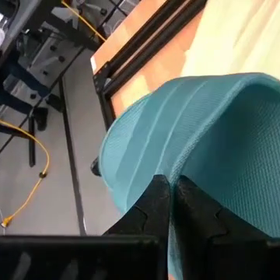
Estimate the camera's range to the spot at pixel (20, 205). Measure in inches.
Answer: Approximately 104.1 in.
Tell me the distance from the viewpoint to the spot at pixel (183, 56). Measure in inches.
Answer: It's 18.3 in away.
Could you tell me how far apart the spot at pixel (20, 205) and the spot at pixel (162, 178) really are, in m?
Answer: I get 2.914 m.
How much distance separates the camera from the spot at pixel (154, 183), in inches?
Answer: Maybe 3.7 in.
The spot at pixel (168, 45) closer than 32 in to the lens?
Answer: Yep.
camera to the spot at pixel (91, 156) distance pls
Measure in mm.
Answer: I'd estimate 2002 mm.
